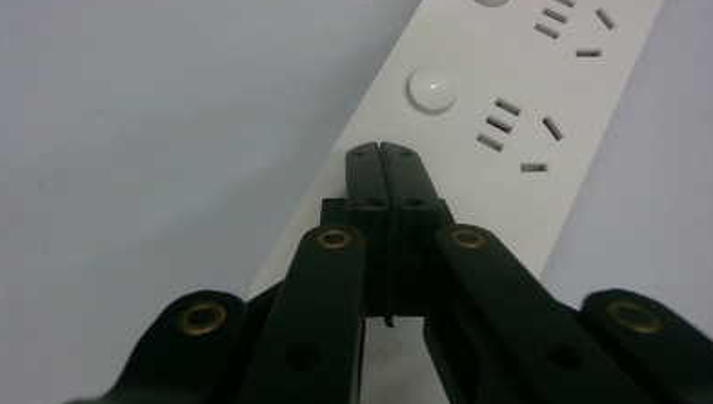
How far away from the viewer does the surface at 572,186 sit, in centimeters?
11.3

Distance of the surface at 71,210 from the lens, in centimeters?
13.8

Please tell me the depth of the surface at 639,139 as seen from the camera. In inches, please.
5.8

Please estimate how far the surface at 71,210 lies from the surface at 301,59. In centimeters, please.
10.0

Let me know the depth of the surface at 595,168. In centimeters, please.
14.5

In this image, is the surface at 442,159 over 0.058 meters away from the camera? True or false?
true

